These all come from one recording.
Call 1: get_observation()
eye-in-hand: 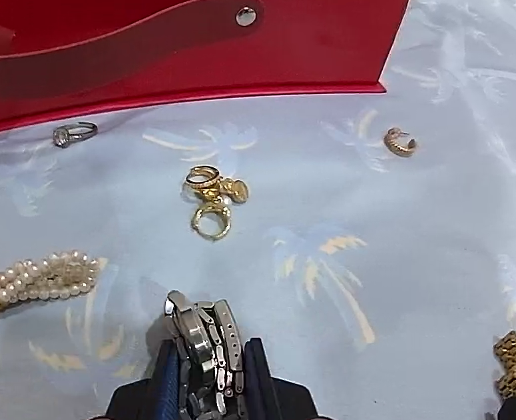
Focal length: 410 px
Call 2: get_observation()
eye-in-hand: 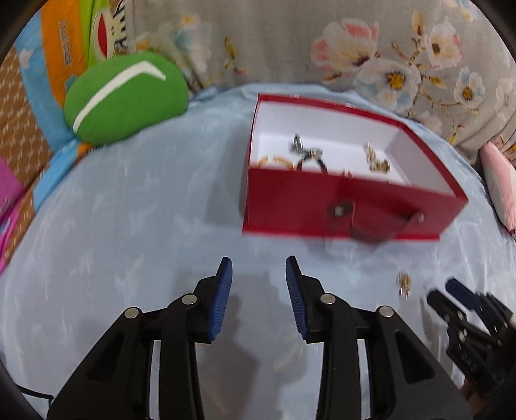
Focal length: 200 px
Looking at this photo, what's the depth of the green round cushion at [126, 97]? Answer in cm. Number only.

34.2

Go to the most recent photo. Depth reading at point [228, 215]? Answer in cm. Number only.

24.5

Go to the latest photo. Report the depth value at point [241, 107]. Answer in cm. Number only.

44.9

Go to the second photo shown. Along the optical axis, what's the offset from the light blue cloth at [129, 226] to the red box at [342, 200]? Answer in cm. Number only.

-3.6

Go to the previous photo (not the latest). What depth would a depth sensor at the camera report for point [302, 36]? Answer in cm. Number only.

19.9

